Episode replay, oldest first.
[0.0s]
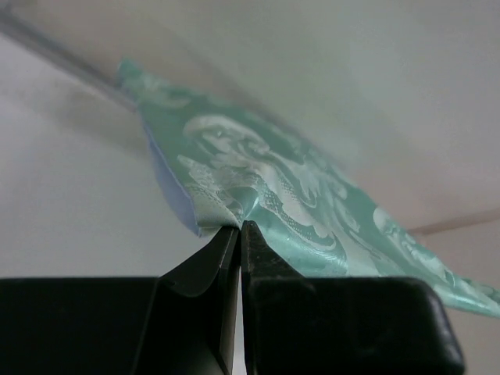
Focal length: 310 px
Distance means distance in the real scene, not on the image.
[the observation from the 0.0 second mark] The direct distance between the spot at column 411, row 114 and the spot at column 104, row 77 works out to 19.9 inches.
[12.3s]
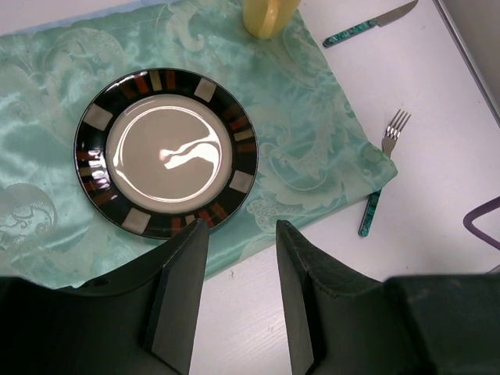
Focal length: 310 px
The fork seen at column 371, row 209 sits 17.8 inches from the camera.
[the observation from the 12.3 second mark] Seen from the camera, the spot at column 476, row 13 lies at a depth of 22.5 inches.
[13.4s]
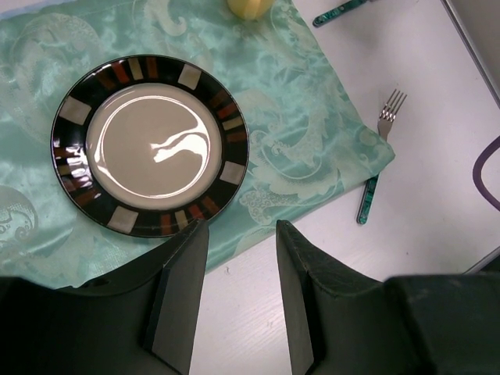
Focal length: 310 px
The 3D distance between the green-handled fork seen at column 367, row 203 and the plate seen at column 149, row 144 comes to 12.0 inches.
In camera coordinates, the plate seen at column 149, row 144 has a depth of 14.6 inches.
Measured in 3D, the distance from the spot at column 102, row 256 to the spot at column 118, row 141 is 5.4 inches.
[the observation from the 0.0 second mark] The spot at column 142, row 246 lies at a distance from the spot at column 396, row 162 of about 20.2 inches.
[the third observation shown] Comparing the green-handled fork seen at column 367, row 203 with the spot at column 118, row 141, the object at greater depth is the green-handled fork seen at column 367, row 203.
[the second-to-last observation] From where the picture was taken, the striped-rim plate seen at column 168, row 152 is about 15.6 inches away.
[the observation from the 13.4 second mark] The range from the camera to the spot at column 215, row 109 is 15.4 inches.
